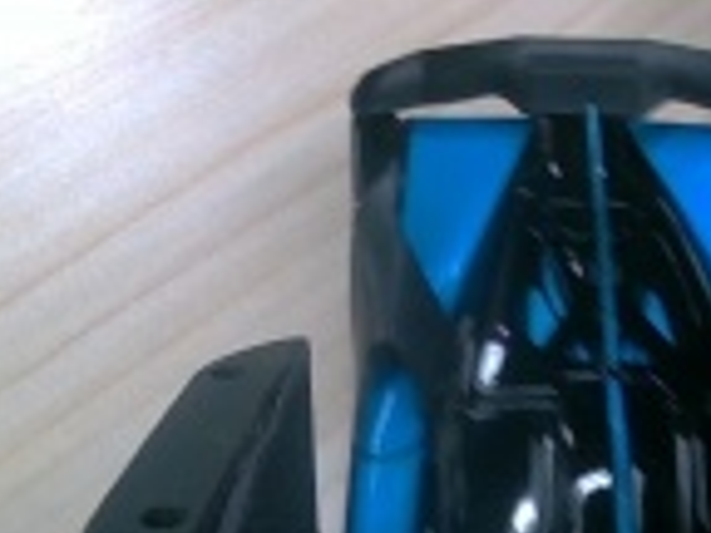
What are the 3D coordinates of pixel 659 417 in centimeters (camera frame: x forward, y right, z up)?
(12.2, 3.6, -1.8)

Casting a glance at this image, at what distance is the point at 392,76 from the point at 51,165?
0.224 feet

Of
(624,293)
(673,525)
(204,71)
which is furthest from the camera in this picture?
(204,71)

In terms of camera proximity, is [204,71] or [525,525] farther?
[204,71]

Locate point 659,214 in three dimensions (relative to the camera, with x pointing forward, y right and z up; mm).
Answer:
(143, 41, 7)

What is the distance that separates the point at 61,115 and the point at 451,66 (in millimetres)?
78

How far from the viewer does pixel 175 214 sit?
0.612 ft

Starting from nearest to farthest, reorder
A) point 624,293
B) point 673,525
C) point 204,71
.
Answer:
1. point 673,525
2. point 624,293
3. point 204,71

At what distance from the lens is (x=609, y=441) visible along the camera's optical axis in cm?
12.0

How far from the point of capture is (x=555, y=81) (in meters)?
0.16

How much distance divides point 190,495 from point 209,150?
127mm

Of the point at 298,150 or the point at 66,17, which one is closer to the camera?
the point at 298,150

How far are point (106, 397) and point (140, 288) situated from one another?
20 mm

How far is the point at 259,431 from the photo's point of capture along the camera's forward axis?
84 mm

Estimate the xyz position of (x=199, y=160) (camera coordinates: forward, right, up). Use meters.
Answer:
(0.194, -0.027, 0.018)

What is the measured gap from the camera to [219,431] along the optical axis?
0.270 ft

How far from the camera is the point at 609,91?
15.6cm

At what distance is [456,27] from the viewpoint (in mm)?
212

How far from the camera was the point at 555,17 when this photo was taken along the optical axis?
213mm

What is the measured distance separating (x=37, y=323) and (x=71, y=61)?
59mm

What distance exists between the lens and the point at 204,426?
0.273 feet

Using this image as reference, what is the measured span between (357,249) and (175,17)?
0.09 metres

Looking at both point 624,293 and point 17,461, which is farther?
point 17,461
